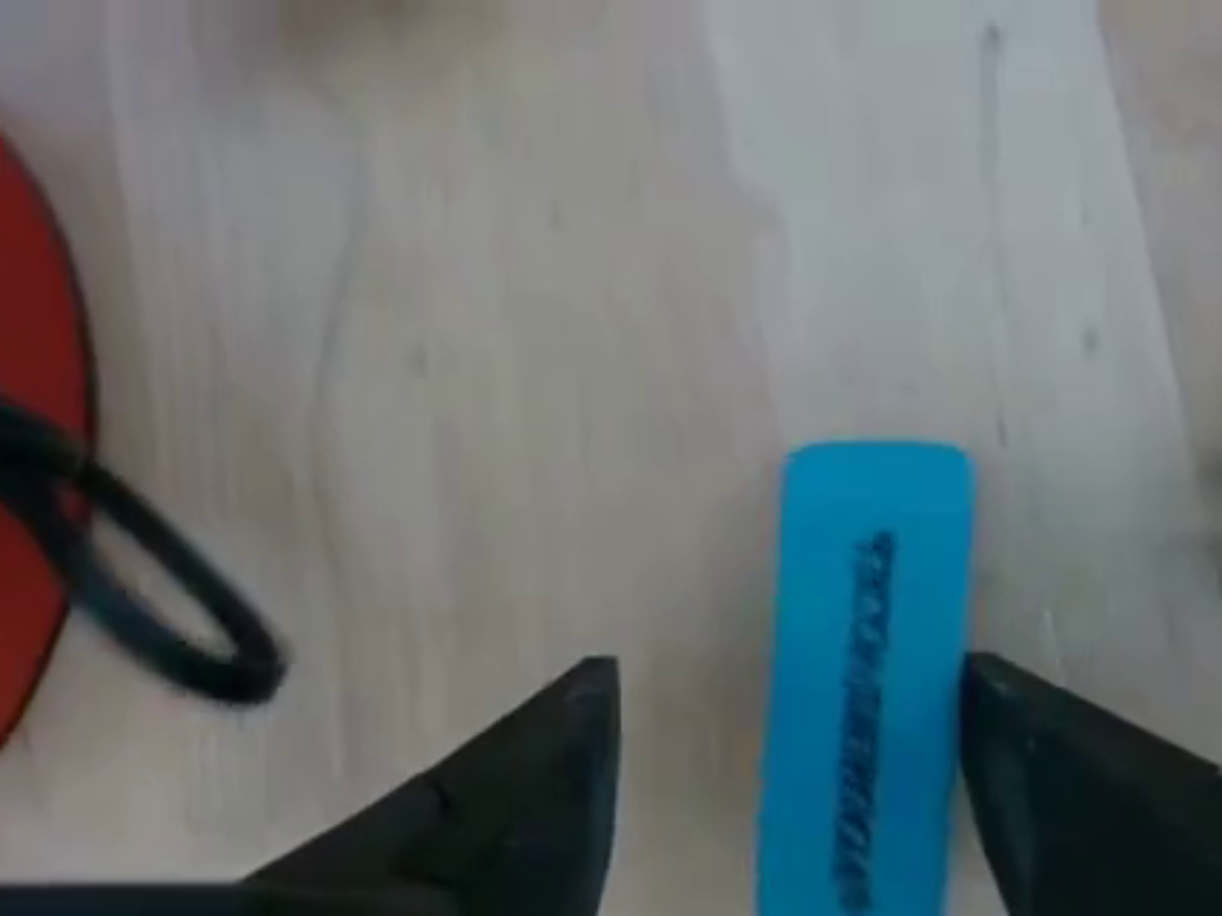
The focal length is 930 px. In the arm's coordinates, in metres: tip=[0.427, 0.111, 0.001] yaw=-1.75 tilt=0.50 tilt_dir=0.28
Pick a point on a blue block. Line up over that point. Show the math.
Blue block: at (865, 688)
Going straight down, the gripper lands at: (782, 688)
Offset right in the image ≈ 0.010 m
Offset up in the image ≈ 0.001 m
Image right, in the arm's axes = (cos(yaw), sin(yaw)) = (cos(-1.75), sin(-1.75)) = (-0.178, -0.984)
Image up, in the arm's axes = (-sin(yaw), cos(yaw)) = (0.984, -0.178)
Move = offset right * image right + offset up * image up = 0.010 * (-0.178, -0.984) + 0.001 * (0.984, -0.178) = (-0.001, -0.010) m
Goal = tip + move = (0.427, 0.111) + (-0.001, -0.010) = (0.426, 0.101) m
Distance to move = sqrt((-0.001)^2 + (-0.010)^2) = 0.010 m
Already lined up (within 0.02 m)? 0.010 < 0.02, so yes
